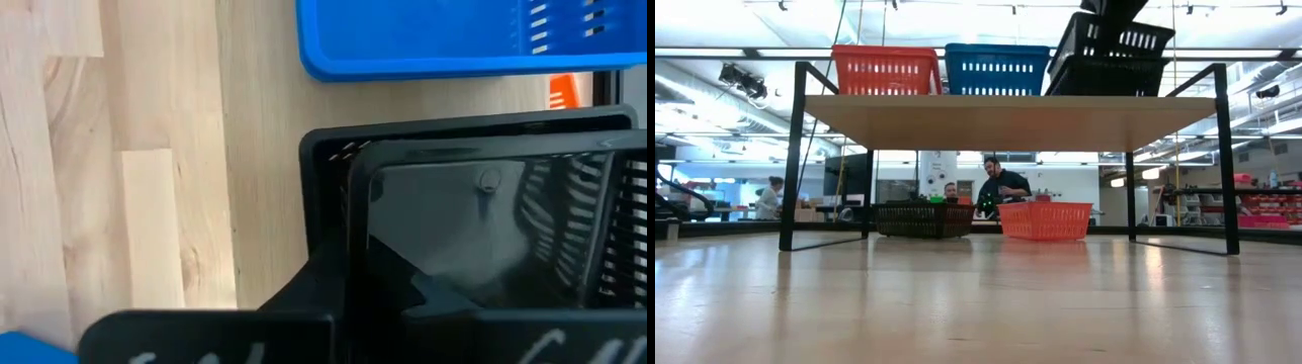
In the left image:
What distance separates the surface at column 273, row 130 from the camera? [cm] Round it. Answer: Around 16 cm.
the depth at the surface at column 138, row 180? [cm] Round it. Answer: Depth: 28 cm.
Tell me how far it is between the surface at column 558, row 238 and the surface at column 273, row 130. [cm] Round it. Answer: Estimated: 14 cm.
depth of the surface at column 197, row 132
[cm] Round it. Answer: Roughly 29 cm.
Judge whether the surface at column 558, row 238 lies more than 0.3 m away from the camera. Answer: no
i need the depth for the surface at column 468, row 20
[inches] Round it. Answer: 7 in.
